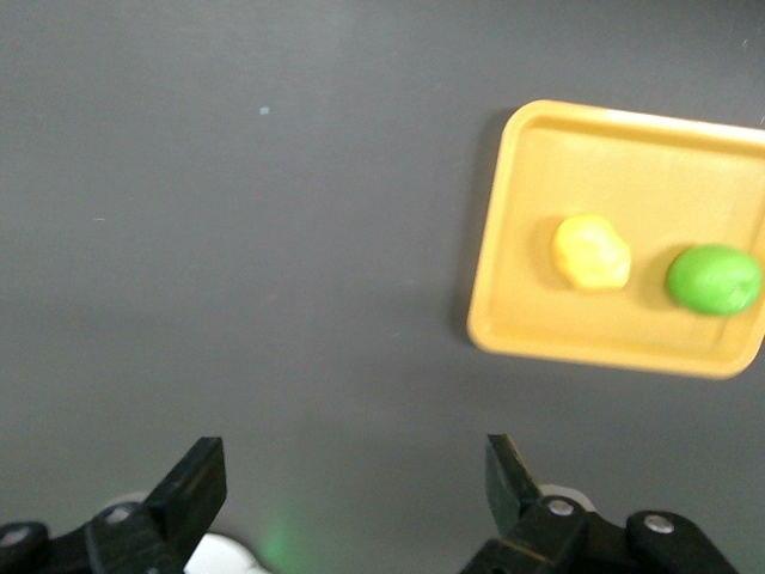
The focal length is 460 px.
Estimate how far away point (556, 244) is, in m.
0.481
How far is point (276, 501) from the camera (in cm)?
59.9
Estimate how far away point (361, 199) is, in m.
0.493
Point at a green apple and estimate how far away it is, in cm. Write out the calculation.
Location: (713, 280)
Endpoints: (714, 244), (714, 315)
Apparent size = 315 - 244 = 71 px
Physical size ≈ 7.3 cm
Depth = focal length * physical size / apparent size = 460 * 7.3 / 71 = 47.3 cm
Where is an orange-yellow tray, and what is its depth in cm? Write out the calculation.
Location: (678, 184)
Endpoints: (611, 365), (642, 115)
Apparent size = sqrt((642 - 611)^2 + (365 - 115)^2) = 252 px
Physical size ≈ 26.6 cm
Depth = focal length * physical size / apparent size = 460 * 26.6 / 252 = 48.6 cm
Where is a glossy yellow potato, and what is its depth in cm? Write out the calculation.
Location: (591, 256)
Endpoints: (591, 214), (591, 291)
Apparent size = 291 - 214 = 77 px
Physical size ≈ 7.7 cm
Depth = focal length * physical size / apparent size = 460 * 7.7 / 77 = 46.0 cm
